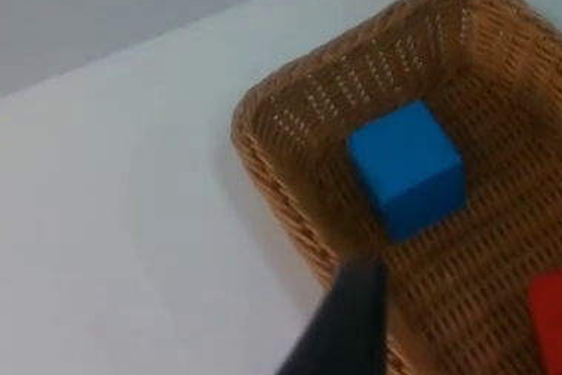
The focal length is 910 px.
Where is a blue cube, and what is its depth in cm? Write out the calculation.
Pixel: (408, 163)
Opposite edges: (383, 117), (436, 220)
Span in pixels = √((436 − 383)² + (220 − 117)²) = 116 px
True span ≈ 6.8 cm
Depth = focal length × true span ÷ span in pixels = 910 × 6.8 ÷ 116 = 53.3 cm
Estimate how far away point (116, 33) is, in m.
0.655
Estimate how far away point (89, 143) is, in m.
0.619
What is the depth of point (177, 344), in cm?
52.0
